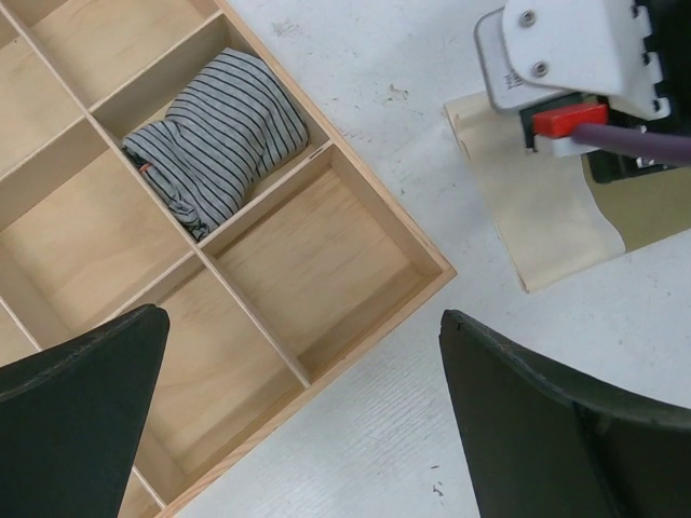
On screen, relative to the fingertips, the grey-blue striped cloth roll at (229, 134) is higher.
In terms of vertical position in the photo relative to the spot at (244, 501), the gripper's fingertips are further up.
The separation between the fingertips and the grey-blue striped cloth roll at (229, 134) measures 177 millimetres.
